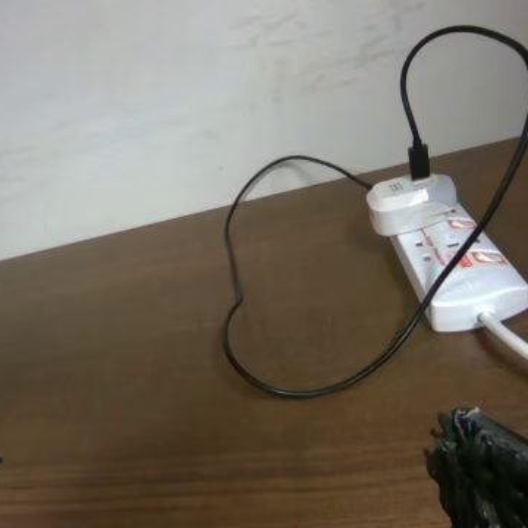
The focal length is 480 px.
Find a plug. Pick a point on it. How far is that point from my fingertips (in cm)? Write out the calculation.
Where the fingertips would meet: at (210, 437), depth ≈ 9.5 cm
Plug: at (409, 203), depth ≈ 38.6 cm
Ahead = object depth - fingertip depth = 38.6 - 9.5 = 29.1 cm
Right of the fingertips ≈ 16.2 cm
Down from the fingertips ≈ -8.3 cm
Total distance = sqrt(ahead^2 + right^2 + down^2) = sqrt(29.1^2 + 16.2^2 + (-8.3)^2) = 34.3 cm
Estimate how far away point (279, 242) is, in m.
0.50
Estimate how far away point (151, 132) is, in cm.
58.2
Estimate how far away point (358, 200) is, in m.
0.52
